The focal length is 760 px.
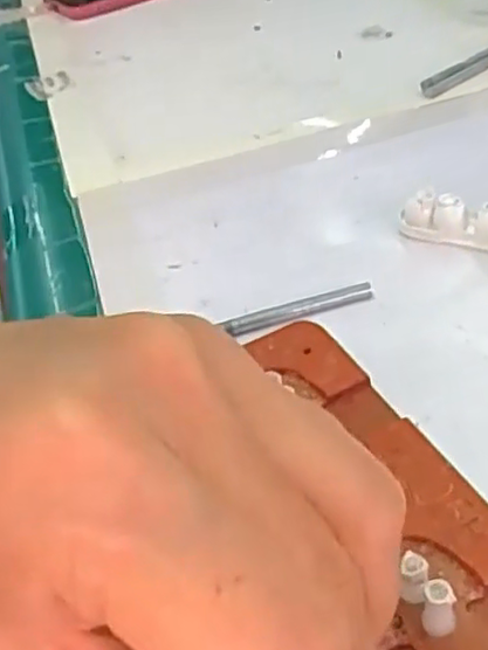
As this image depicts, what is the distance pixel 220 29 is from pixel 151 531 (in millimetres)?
567

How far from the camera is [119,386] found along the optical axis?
0.355 ft

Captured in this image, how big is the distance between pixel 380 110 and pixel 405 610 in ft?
1.051

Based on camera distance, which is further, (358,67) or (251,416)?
(358,67)

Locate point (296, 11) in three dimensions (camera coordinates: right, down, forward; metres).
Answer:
(0.042, -0.253, 0.593)

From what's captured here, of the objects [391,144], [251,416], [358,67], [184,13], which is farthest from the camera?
[184,13]

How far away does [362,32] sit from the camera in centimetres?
52.6

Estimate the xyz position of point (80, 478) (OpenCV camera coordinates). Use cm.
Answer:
(-2.0, 1.9, 9.9)

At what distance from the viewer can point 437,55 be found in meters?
0.474

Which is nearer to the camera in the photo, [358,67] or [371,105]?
[371,105]

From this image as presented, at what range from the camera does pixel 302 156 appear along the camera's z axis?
1.321ft

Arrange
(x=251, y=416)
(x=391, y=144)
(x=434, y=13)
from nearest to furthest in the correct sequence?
(x=251, y=416), (x=391, y=144), (x=434, y=13)

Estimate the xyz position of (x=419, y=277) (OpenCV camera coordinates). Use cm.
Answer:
(7.3, -2.0, 30.9)

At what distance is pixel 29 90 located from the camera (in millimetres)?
541

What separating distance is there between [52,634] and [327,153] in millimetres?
315

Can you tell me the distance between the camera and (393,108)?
435mm

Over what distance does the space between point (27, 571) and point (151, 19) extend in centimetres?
62.2

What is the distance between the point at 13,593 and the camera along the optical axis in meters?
0.106

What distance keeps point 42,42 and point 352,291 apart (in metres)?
0.430

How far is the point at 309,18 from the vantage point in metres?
0.566

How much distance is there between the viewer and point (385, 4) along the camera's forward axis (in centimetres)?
56.3

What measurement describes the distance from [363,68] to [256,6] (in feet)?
0.584

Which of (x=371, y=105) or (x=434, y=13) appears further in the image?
(x=434, y=13)
